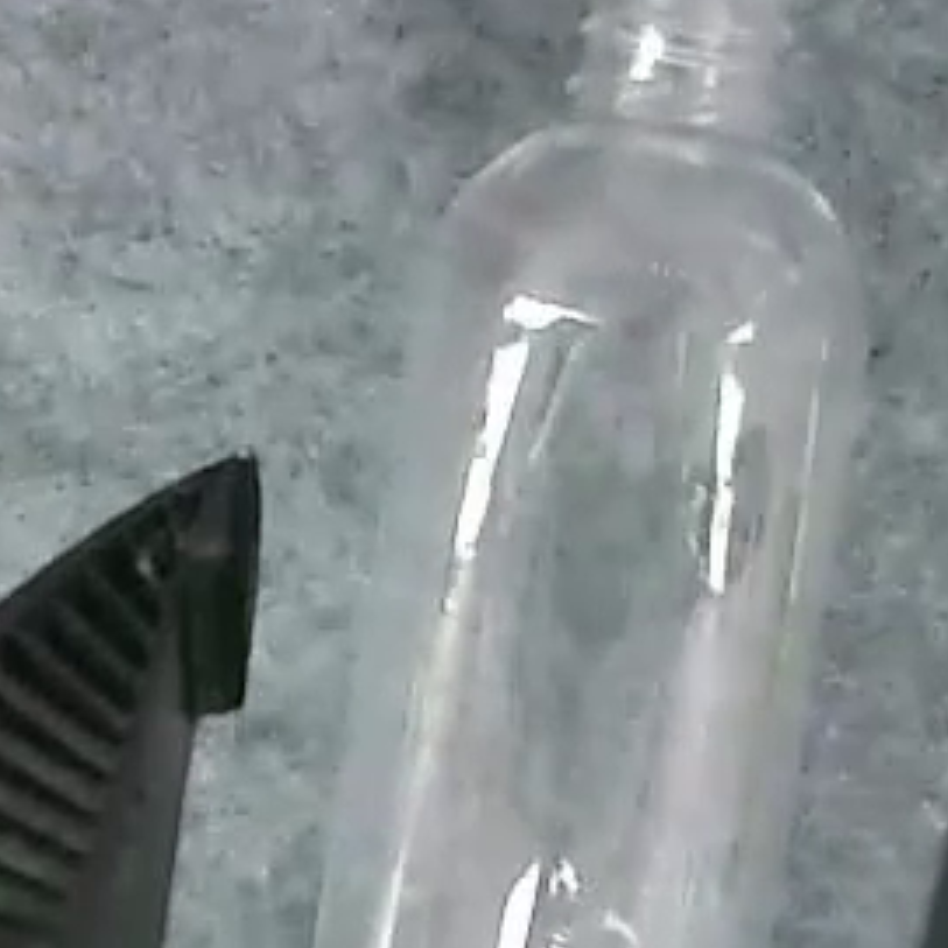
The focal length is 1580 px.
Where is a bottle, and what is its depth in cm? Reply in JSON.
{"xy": [631, 400], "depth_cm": 17.3}
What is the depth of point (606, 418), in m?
0.17
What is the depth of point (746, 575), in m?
0.17
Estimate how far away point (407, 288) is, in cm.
17.3
